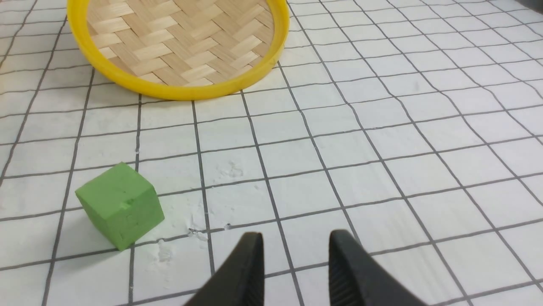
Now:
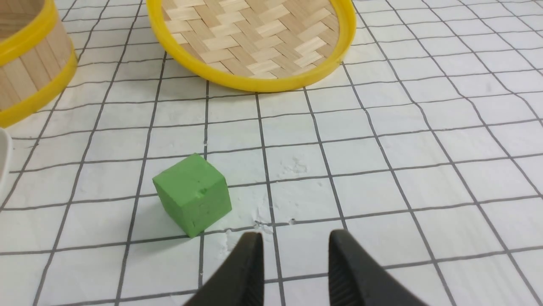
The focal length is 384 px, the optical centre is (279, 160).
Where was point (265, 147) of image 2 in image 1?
[201, 152]
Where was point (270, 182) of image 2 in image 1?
[205, 188]
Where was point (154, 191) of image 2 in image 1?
[79, 204]
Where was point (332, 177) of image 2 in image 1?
[269, 179]
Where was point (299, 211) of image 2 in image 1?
[235, 216]
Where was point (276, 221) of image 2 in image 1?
[211, 227]
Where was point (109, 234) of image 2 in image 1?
[31, 252]
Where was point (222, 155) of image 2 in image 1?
[155, 163]
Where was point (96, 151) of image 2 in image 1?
[18, 165]
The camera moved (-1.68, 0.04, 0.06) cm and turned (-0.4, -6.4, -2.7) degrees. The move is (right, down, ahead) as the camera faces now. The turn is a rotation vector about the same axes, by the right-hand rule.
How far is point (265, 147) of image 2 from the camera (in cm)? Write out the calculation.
In image 1: (201, 152)
Lens distortion: small
Without the rotation = (201, 152) rotated by (0.4, 6.4, 2.7) degrees = (245, 147)
Parallax in x = 245 − 265 = -20 px
Pixels from centre = 245 − 279 = -34 px
Depth = (focal length × move right − pixels from centre × move ahead) ÷ parallax = (384 × (-1.68) − (-34) × 0.06) ÷ (-20) = (-645.12 − (-2.04)) ÷ (-20) = -643.08 ÷ (-20) = 32.2 cm
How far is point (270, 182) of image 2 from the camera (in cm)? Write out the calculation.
In image 1: (205, 188)
Lens distortion: small
Without the rotation = (205, 188) rotated by (0.4, 6.4, 2.7) degrees = (248, 182)
Parallax in x = 248 − 270 = -22 px
Pixels from centre = 248 − 279 = -31 px
Depth = (focal length × move right − pixels from centre × move ahead) ÷ parallax = (384 × (-1.68) − (-31) × 0.06) ÷ (-22) = (-645.12 − (-1.86)) ÷ (-22) = -643.26 ÷ (-22) = 29.2 cm
